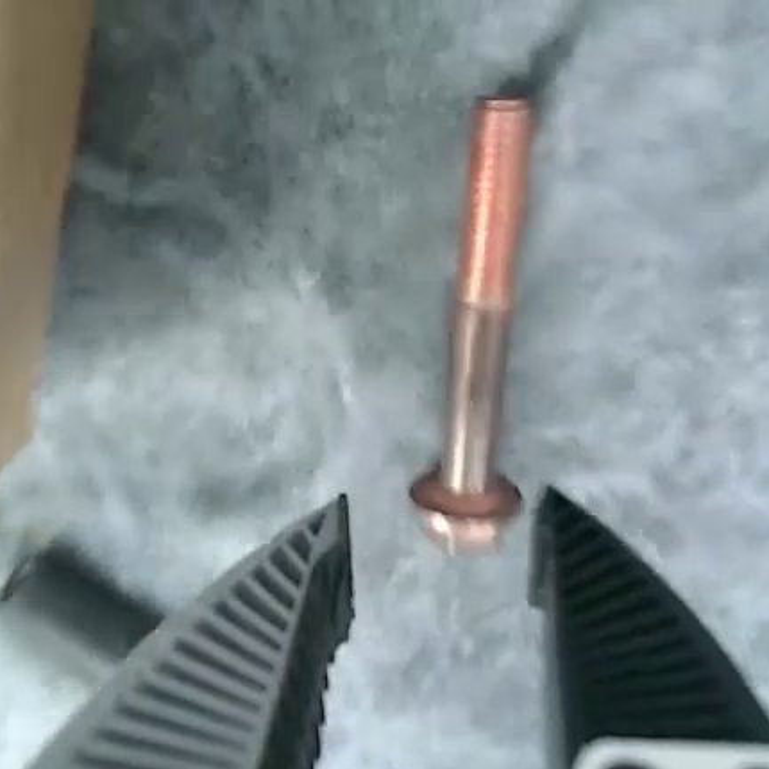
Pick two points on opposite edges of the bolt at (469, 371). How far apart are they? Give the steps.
Physical size ≈ 7.5 cm
Edge pixels: (464, 548), (479, 105)
Size in the image = √((479 − 464)² + (548 − 105)²) = 443 px
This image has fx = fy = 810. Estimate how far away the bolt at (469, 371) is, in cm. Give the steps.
Depth = focal length × physical size ÷ size in the image = 810 × 7.5 ÷ 443 = 13.7 cm
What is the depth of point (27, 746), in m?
0.191
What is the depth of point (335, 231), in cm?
12.8
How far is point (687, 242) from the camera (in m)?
0.134
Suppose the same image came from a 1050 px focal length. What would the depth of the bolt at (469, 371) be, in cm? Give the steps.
Depth = focal length × physical size ÷ size in the image = 1050 × 7.5 ÷ 443 = 17.8 cm
